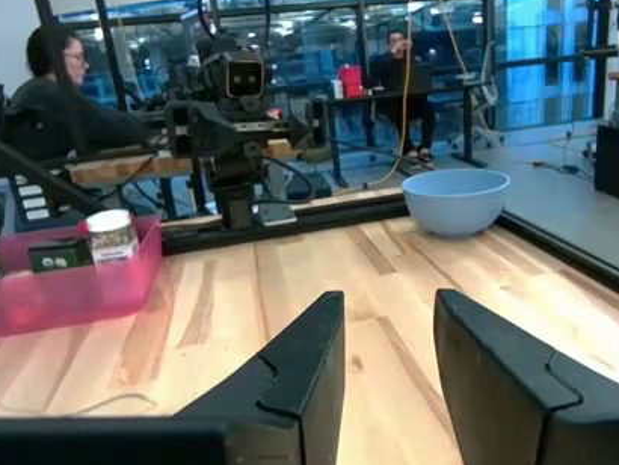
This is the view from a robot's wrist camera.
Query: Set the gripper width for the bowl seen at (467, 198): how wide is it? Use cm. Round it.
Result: 13 centimetres
